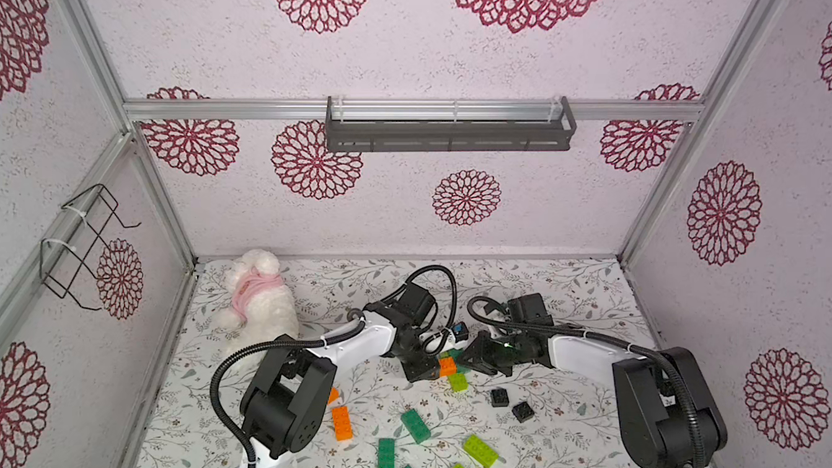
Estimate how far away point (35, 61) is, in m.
0.731
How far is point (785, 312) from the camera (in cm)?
79.6
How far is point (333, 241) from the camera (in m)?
1.244
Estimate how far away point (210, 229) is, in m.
1.209
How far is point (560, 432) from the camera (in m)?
0.929
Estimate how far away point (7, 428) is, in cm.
68.4
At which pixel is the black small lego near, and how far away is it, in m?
(523, 412), 0.941 m
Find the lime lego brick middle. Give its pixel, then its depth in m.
(477, 449), 0.893 m
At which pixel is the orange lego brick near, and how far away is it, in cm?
(344, 431), 91.6 cm
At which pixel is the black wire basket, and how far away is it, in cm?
(58, 264), 73.6 cm
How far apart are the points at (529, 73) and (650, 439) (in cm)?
72.2
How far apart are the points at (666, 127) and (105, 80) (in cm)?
114.7
